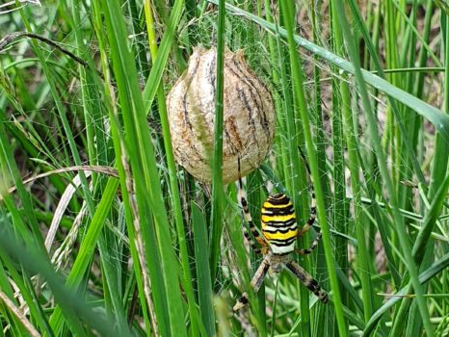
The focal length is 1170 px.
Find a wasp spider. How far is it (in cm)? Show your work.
Position in the image: (279, 240)
Opposite edges: (270, 195), (322, 301)
Apparent span = sqrt((322 - 270)^2 + (301 - 195)^2) = 118 px
True span: about 2.6 cm
Depth = focal length * true span / apparent span = 1170 * 2.6 / 118 = 25.8 cm
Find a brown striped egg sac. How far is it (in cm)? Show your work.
Position in the image: (236, 116)
Opposite edges: (212, 47), (227, 183)
Apparent span = sqrt((227 - 212)^2 + (183 - 47)^2) = 137 px
True span: about 2.8 cm
Depth = focal length * true span / apparent span = 1170 * 2.8 / 137 = 23.9 cm
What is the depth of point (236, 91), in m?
0.235
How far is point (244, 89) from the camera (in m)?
0.236
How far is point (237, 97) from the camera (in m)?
0.235
